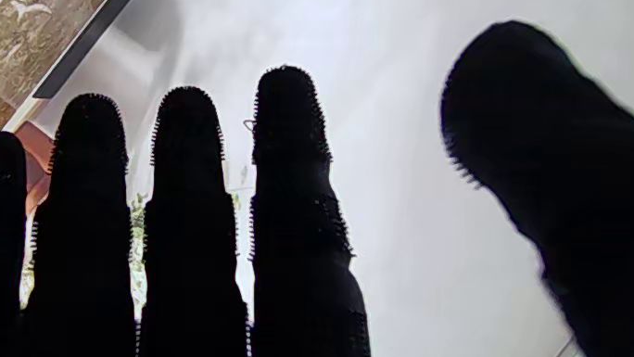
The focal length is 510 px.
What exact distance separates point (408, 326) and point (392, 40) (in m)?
0.317

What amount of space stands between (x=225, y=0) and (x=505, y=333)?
47.4 cm

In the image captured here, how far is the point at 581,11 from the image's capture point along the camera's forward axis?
1.977ft

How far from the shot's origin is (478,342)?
62.9 centimetres

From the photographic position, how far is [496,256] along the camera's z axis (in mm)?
617

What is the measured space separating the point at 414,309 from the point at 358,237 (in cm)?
9.8

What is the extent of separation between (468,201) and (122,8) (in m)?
0.425

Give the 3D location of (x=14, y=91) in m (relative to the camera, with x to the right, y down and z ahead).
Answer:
(-0.242, -0.068, 0.364)

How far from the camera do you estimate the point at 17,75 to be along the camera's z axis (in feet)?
1.138

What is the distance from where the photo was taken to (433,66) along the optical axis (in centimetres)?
58.9

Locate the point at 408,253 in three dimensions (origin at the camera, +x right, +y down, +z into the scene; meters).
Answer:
(0.094, 0.079, 0.609)

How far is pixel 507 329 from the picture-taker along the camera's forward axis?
629 millimetres

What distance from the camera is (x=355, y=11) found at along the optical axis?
22.50 inches

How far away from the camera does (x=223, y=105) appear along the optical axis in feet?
1.829

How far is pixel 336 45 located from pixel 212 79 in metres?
0.143

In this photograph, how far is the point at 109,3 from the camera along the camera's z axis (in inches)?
16.97

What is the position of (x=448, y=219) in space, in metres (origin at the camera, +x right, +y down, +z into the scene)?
(0.136, 0.041, 0.607)

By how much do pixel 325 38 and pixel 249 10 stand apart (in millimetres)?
91
